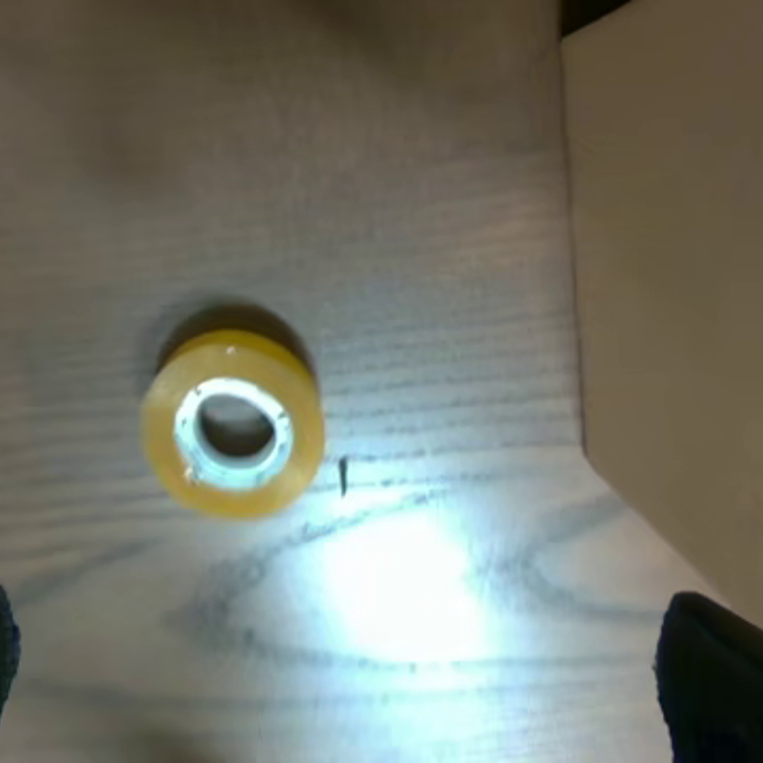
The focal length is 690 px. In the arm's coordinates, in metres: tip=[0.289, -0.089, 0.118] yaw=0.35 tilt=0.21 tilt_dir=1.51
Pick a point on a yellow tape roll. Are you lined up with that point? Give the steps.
Yellow tape roll: pixel (227, 363)
Going straight down, the gripper lands at: (295, 398)
Error right in the picture ≈ -0.019 m
Error up in the picture ≈ 0.011 m
Picture right, in the arm's axes = (cos(yaw), sin(yaw)) = (cos(0.35), sin(0.35)) = (0.939, 0.343)
Picture up, in the arm's axes = (-sin(yaw), cos(yaw)) = (-0.343, 0.939)
Move = error right × picture right + error up × picture up = -0.019 × (0.939, 0.343) + 0.011 × (-0.343, 0.939) = (-0.022, 0.004) m
New position = tip + move = (0.289, -0.089) + (-0.022, 0.004) = (0.267, -0.085) m
Distance to move = √((-0.022)² + 0.004²) = 0.022 m
Lined up (within 0.02 m)? 0.022 ≥ 0.02, so no
